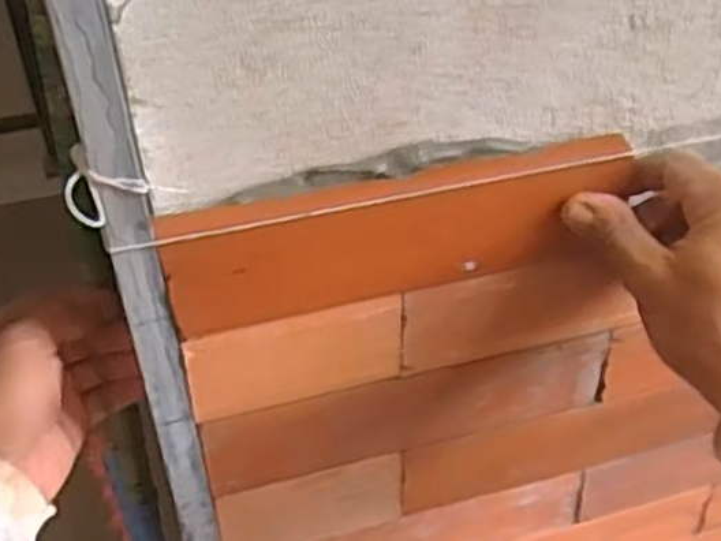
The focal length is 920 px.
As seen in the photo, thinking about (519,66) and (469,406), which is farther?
(469,406)

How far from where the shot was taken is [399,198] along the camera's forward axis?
41.8 cm

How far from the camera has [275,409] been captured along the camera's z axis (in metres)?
0.49

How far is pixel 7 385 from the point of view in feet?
1.40

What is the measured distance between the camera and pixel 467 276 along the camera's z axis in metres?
0.46

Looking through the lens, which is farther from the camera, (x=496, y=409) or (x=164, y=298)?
(x=496, y=409)

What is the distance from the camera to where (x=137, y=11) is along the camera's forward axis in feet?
1.18

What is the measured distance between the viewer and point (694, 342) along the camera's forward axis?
0.41 metres

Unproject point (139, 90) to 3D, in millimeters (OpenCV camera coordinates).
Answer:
(-90, -73, 379)

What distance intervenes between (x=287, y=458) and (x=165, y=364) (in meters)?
0.11

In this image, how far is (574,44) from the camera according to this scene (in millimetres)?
425

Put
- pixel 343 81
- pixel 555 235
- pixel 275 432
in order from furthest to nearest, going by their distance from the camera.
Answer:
1. pixel 275 432
2. pixel 555 235
3. pixel 343 81

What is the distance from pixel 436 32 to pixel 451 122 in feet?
0.16

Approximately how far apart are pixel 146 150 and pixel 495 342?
0.21m

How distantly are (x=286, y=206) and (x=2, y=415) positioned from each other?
0.527 feet

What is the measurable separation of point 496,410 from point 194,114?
0.845 ft

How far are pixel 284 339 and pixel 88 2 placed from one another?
19.0 cm

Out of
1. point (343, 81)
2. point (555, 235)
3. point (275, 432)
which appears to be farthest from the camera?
point (275, 432)

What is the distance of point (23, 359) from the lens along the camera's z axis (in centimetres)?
43.1

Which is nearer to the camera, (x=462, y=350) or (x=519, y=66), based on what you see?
(x=519, y=66)

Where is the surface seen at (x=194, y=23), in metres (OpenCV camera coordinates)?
(-0.066, -0.098, 0.369)

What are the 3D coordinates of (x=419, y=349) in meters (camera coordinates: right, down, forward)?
(0.031, 0.041, 0.486)

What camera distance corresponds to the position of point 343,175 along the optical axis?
422 millimetres
